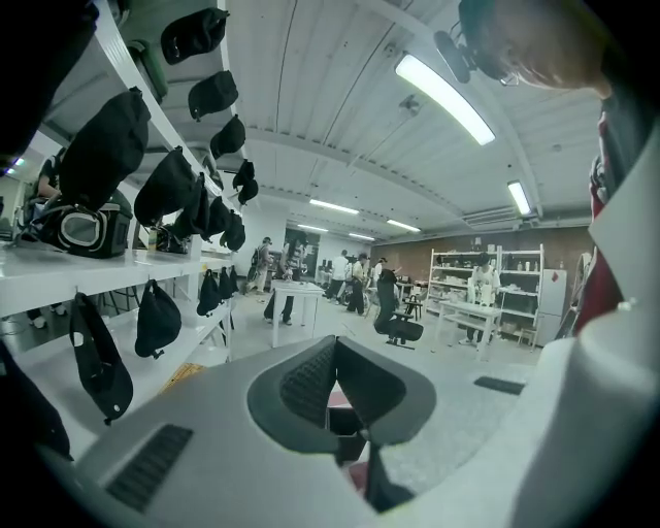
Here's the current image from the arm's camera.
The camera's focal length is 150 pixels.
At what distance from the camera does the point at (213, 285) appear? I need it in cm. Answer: 74.7 centimetres
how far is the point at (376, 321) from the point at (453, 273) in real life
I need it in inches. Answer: 130.4 inches
